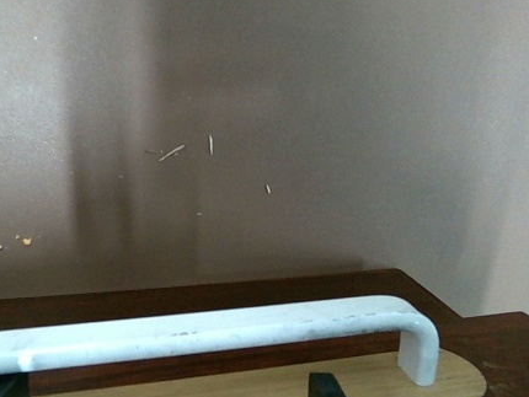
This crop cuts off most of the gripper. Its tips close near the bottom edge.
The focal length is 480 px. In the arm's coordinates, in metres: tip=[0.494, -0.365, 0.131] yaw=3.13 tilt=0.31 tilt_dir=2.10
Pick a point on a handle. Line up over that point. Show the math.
Handle: at (135, 339)
Going straight down, the gripper lands at: (143, 228)
Gap right in the image ≈ -0.009 m
Gap up in the image ≈ 0.028 m (as if seen from straight overhead; perspective puts the point's pixel below the landing spot)
Image right, in the arm's axes = (cos(yaw), sin(yaw)) = (cos(3.13), sin(3.13)) = (-1.000, 0.012)
Image up, in the arm's axes = (-sin(yaw), cos(yaw)) = (-0.012, -1.000)
Move = gap right * image right + gap up * image up = -0.009 * (-1.000, 0.012) + 0.028 * (-0.012, -1.000) = (0.009, -0.028) m
Goal = tip + move = (0.494, -0.365) + (0.009, -0.028) = (0.503, -0.393) m
Length of the move = sqrt(0.009^2 + (-0.028)^2) = 0.029 m
Lined up before moving (within 0.02 m)? 0.029 >= 0.02, so no
